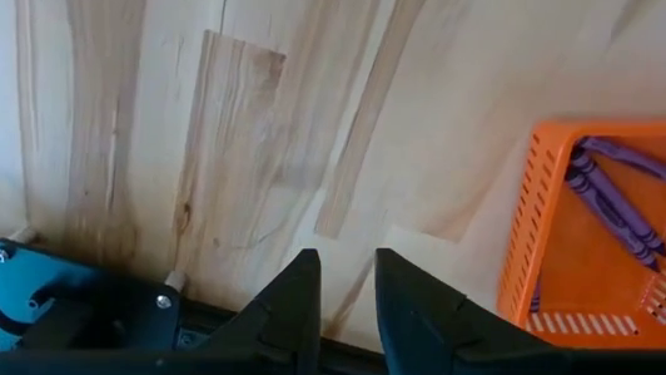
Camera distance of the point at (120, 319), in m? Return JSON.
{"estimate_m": 0.257}
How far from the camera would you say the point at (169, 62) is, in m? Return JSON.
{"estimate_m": 0.214}
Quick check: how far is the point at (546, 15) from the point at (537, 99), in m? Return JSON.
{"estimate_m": 0.040}
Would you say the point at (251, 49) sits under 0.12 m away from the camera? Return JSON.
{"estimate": false}
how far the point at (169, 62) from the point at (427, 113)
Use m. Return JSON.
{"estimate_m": 0.141}
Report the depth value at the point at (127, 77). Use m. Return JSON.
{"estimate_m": 0.218}
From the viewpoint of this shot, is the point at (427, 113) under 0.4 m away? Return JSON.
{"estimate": true}
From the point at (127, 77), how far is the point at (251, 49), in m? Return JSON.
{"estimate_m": 0.072}
